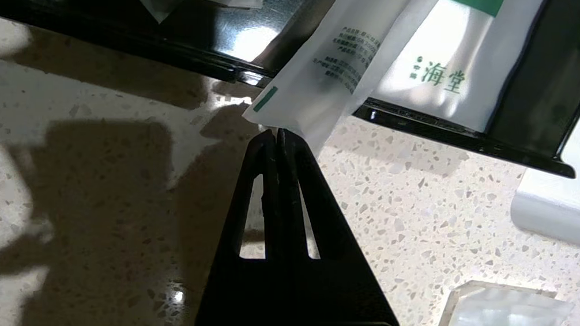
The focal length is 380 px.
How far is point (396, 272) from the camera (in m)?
0.197
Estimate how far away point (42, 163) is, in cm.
16.0
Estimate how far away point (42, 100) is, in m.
0.153
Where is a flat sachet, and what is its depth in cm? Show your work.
Pixel: (501, 324)
Edge pixels: (441, 318), (563, 322)
Span in the image = √((563 − 441)² + (322 − 318)²) = 122 px
Actual span ≈ 7.0 cm
Depth = focal length × actual span ÷ span in the image = 380 × 7.0 ÷ 122 = 21.8 cm
